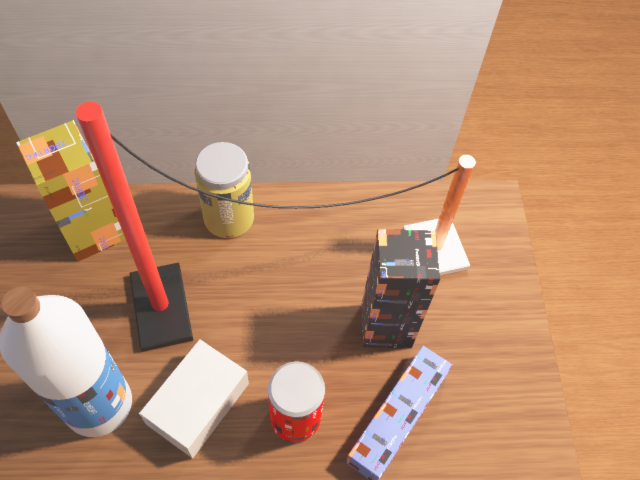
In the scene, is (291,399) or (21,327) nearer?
(21,327)

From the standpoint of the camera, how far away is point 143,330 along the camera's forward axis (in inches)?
37.56

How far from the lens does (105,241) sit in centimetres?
101.4

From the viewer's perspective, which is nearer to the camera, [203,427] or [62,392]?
[62,392]

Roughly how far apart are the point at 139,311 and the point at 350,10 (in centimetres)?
63.8

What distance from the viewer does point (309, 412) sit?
802 mm

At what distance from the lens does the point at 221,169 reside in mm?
936

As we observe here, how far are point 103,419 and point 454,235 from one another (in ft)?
1.801

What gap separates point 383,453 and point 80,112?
52.7 cm

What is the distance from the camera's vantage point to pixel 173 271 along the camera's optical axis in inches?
39.39

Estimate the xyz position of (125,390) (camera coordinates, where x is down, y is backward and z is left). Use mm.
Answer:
(188, -884, 244)

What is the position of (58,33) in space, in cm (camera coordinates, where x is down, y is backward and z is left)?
(-36.6, -125.1, 46.3)

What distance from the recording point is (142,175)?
1.631 meters

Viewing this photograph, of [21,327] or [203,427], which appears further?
[203,427]

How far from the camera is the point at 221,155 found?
947 mm

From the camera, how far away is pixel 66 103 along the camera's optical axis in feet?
4.624

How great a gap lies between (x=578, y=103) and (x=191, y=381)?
168.9 centimetres
